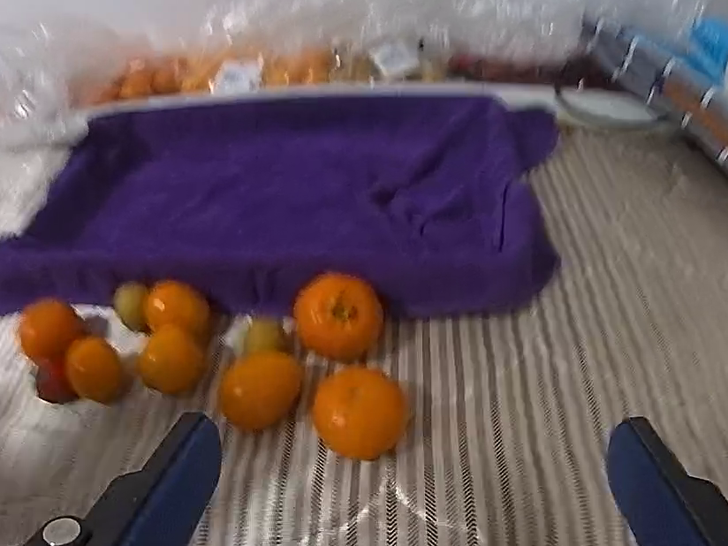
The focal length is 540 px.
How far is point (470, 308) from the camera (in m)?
0.284
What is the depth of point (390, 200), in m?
0.360
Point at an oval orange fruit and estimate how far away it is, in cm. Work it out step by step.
Pixel: (360, 408)
Edges: (315, 398), (404, 428)
Size in pixels = sqrt((404 - 315)^2 + (428 - 398)^2) = 94 px
Real size: about 4.0 cm
Depth = focal length * real size / size in pixels = 540 * 4.0 / 94 = 23.0 cm
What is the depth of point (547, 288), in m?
0.305
